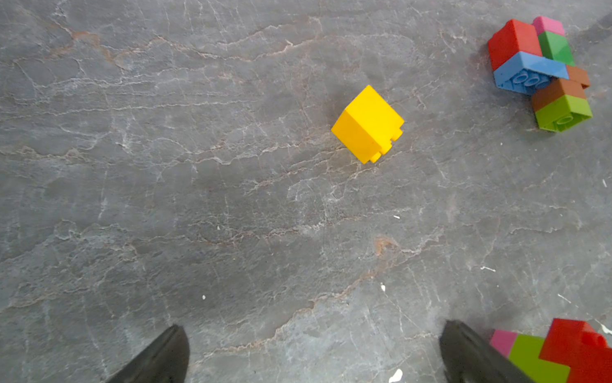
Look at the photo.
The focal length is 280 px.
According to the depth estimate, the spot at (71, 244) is 6.4 inches from the camera.
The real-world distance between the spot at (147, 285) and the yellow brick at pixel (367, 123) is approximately 6.8 inches.
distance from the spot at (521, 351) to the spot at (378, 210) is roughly 5.2 inches
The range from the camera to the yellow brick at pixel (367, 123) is 7.9 inches.
